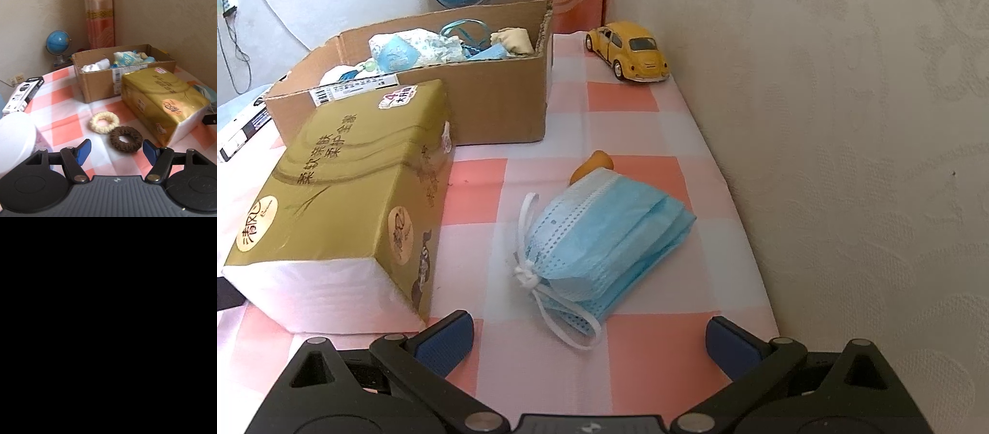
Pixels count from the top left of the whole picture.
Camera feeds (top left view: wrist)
What's the depth of the surface at (196, 51) in this frame in inches? Just the number.
Answer: 11.0
what's the real distance the gold tissue pack at (161, 102) to the cream scrunchie at (104, 122)
Answer in inches. Just the number.
Answer: 4.0
Can you tell how far the brown scrunchie at (126, 141) is from the camera in inches? Just the number.
Answer: 7.0
